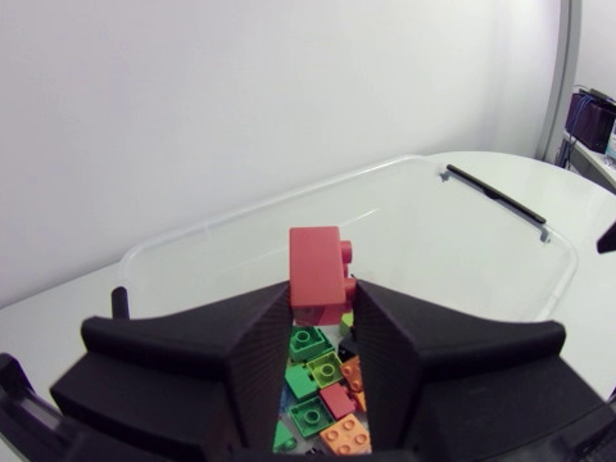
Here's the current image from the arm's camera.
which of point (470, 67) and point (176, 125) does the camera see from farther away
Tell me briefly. Point (470, 67), I'd say.
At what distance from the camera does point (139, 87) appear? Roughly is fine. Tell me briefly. 12 inches.
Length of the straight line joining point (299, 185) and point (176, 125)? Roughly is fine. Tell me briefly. Around 10 inches, point to point.
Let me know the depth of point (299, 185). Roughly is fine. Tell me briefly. I'd say 22 inches.
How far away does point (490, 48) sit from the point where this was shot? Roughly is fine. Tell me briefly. That's 23 inches.
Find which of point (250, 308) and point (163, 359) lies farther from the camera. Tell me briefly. It's point (250, 308).
